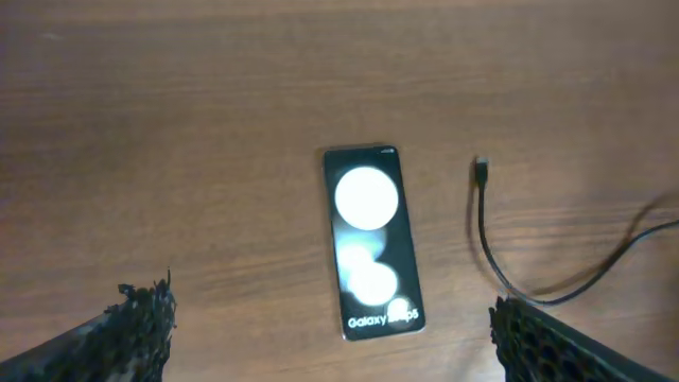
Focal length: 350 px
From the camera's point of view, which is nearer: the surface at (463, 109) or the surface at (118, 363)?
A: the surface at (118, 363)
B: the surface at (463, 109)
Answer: A
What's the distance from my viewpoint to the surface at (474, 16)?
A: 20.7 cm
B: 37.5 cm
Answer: B
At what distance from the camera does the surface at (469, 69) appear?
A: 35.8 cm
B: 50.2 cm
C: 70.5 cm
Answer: A
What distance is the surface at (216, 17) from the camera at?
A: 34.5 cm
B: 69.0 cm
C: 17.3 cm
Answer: A
